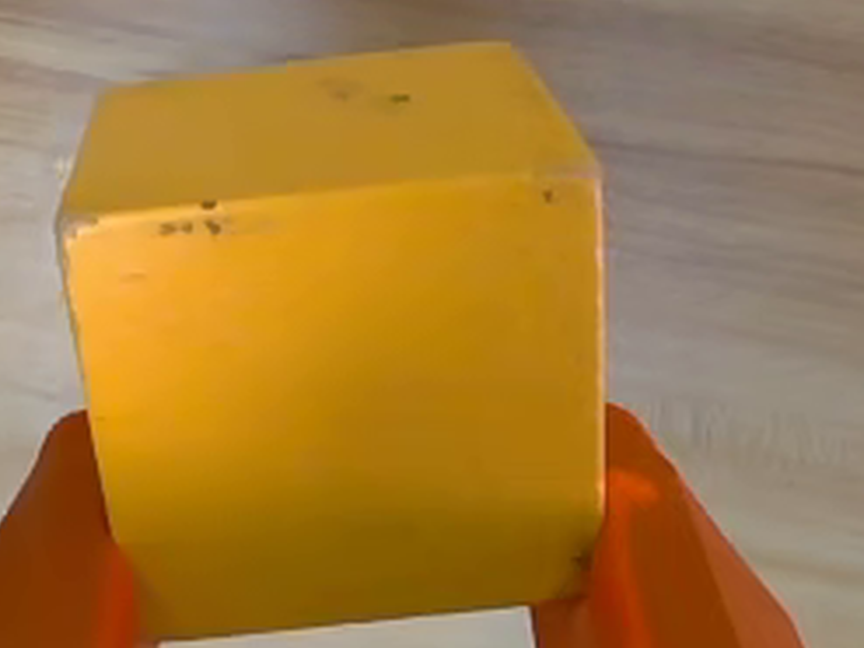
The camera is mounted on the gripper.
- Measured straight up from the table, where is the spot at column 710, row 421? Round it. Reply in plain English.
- The spot at column 710, row 421 is 0 in above the table.
